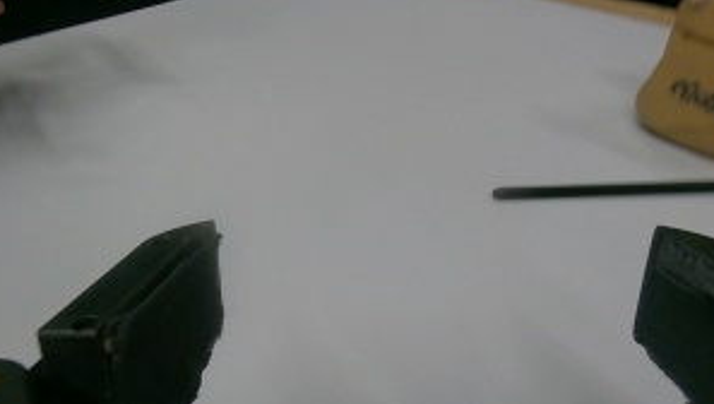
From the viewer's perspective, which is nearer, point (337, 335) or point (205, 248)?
point (205, 248)

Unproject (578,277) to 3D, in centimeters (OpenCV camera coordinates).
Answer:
(9.3, 3.2, 21.4)

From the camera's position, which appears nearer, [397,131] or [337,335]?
[337,335]

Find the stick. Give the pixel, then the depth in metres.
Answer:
[647,188], 0.252 metres

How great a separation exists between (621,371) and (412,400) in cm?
7.5

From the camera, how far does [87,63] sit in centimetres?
45.7

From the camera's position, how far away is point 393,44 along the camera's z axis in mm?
433

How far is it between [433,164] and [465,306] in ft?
0.340

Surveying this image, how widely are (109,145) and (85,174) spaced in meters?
0.032

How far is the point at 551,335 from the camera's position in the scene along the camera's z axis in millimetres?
193

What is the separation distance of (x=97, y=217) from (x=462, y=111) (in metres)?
0.221

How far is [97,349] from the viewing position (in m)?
0.061

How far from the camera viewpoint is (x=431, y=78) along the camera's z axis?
0.376 metres

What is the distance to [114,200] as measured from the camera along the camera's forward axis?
29.0cm

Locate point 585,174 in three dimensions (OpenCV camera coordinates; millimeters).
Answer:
(120, -14, 270)

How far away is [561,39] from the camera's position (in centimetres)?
41.2

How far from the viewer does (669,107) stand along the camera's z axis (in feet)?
0.892

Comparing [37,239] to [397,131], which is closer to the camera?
[37,239]
